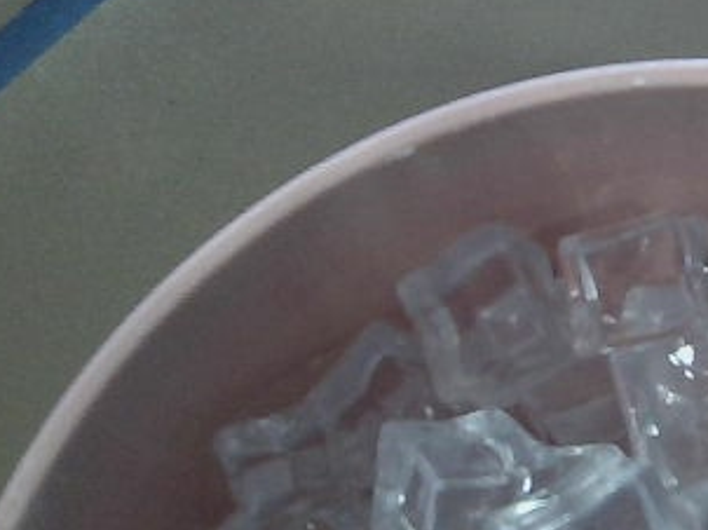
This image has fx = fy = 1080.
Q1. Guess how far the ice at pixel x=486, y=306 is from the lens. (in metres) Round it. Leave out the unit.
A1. 0.19

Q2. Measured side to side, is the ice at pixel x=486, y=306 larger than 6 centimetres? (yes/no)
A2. no

